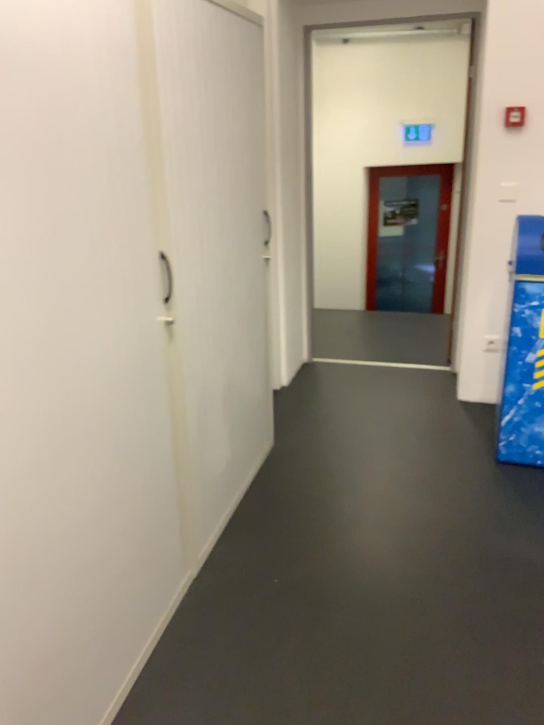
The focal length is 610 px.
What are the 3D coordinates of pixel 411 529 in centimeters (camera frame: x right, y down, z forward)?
(54, 68, 236)

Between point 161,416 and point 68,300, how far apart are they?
0.63 metres

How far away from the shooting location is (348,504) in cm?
254

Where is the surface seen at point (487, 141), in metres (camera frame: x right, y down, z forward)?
(1.08, -1.06, 3.04)

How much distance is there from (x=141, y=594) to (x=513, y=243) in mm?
2357

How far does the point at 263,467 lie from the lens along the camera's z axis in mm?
2861

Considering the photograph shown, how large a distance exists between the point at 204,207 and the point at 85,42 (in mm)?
780

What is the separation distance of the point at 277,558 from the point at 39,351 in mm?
1346

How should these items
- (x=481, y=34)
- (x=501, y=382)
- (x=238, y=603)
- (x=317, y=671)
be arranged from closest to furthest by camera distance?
(x=317, y=671)
(x=238, y=603)
(x=501, y=382)
(x=481, y=34)

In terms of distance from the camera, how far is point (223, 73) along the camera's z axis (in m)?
2.14

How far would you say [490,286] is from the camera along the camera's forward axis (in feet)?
10.4

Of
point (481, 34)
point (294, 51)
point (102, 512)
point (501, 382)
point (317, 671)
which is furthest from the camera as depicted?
point (294, 51)

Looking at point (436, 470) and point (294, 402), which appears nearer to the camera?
point (436, 470)

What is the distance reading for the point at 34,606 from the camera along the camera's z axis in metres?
1.27

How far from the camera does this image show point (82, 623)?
4.78 ft

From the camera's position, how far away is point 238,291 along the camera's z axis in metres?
2.51

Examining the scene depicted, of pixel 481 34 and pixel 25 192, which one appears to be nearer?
pixel 25 192

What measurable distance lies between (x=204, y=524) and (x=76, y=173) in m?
1.40

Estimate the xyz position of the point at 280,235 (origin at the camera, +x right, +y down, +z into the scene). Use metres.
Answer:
(0.06, -0.69, 3.52)

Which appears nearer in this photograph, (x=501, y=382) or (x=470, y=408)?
(x=501, y=382)

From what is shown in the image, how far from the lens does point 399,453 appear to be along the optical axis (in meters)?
2.93

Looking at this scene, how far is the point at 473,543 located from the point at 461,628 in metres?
0.45

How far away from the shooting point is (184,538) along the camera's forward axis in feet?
6.82
